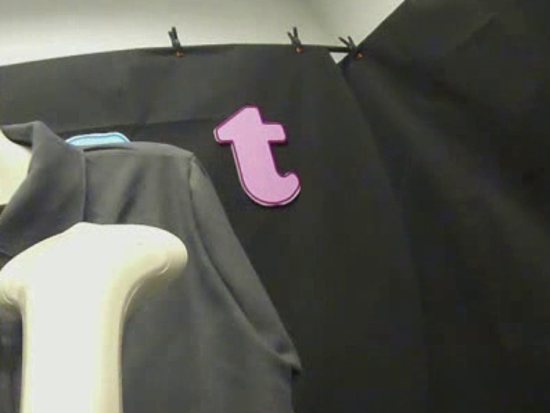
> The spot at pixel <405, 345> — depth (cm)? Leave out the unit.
99.1
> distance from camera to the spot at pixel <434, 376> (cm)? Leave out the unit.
97.4
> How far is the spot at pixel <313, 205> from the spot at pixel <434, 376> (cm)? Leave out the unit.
54.2
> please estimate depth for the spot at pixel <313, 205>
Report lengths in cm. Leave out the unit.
108.4
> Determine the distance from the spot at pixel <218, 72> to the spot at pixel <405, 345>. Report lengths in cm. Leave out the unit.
90.3
